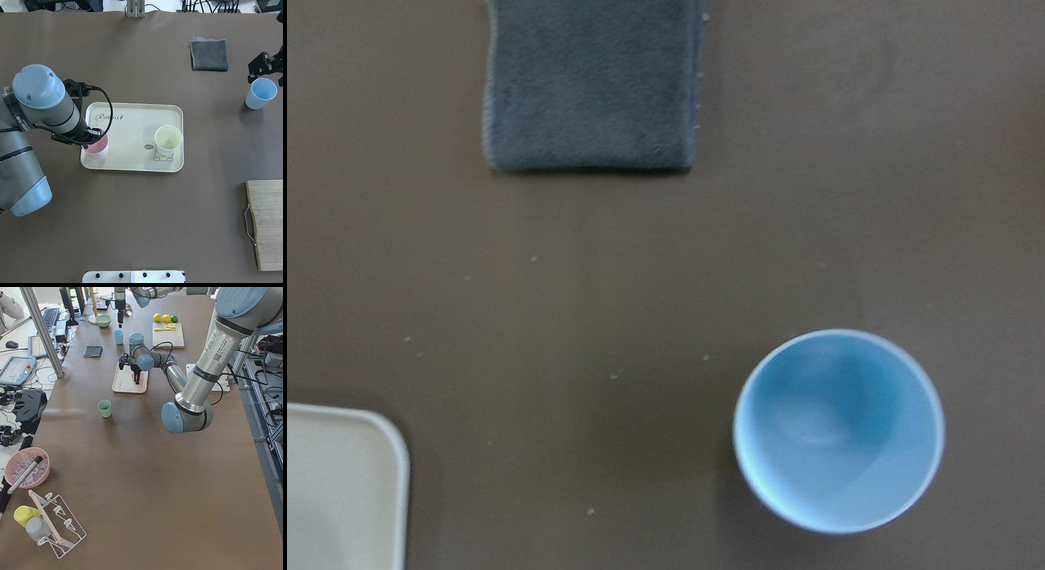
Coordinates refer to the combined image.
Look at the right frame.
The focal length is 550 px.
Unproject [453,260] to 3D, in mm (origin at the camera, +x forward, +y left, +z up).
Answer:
(336, 131, 14)

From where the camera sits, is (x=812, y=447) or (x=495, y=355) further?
(x=495, y=355)

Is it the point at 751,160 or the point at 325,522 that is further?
the point at 325,522

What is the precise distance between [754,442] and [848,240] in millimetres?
120

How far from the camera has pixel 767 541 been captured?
0.296 metres

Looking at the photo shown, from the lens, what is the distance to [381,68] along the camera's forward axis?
0.349m

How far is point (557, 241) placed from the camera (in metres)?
0.324

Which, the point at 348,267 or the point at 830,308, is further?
the point at 348,267

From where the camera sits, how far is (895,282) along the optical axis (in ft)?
0.943

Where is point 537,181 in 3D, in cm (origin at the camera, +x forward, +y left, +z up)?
(32.7, 7.8, 6.1)

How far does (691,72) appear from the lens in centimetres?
30.1

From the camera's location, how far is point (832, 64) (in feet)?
0.975

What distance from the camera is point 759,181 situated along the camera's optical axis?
0.993ft

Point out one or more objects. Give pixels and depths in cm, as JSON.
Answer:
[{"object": "folded dark grey cloth", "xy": [595, 84], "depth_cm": 31.2}]

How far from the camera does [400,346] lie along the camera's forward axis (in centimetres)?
34.1

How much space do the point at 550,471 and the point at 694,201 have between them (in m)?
0.178

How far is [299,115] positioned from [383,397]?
195mm

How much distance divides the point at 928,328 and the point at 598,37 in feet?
0.790
